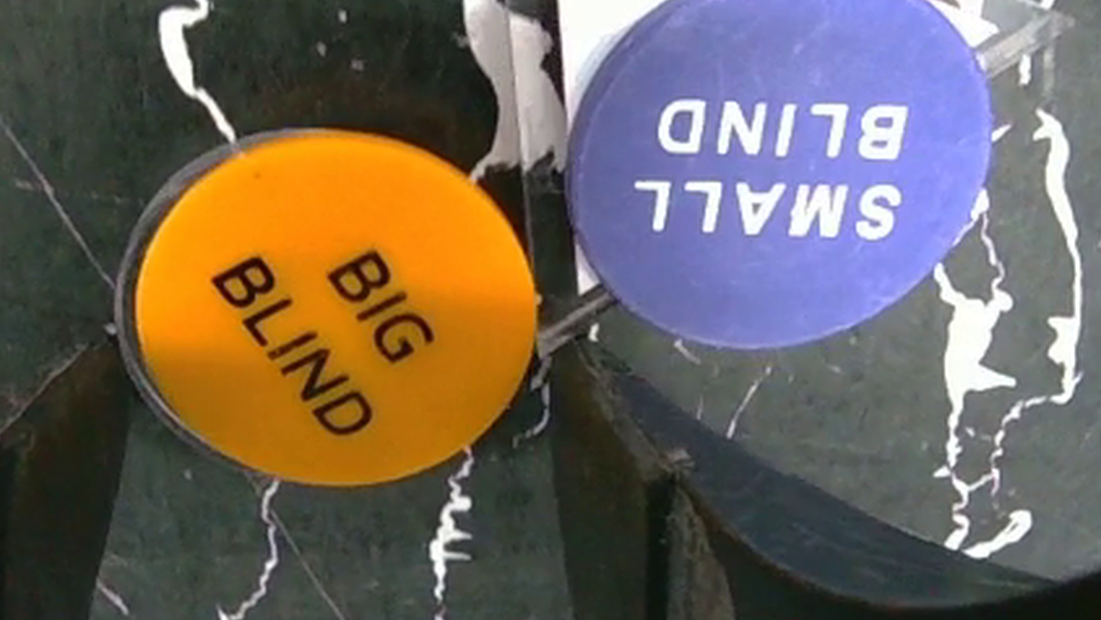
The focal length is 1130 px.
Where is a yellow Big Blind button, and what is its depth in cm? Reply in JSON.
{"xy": [329, 280], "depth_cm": 13.4}
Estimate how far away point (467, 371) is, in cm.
13.9
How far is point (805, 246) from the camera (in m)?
0.131
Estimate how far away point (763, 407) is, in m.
0.155
